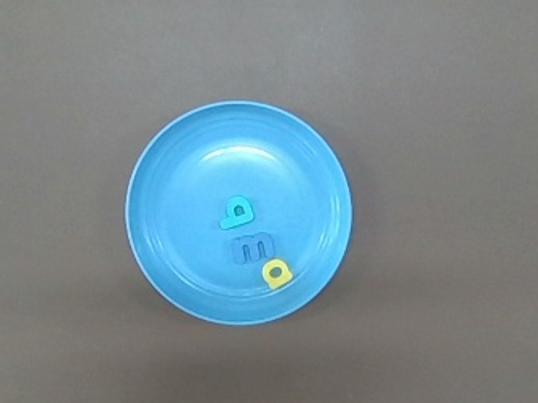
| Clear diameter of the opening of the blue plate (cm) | 18 |
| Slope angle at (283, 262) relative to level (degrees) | 7 |
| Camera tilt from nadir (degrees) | 5 |
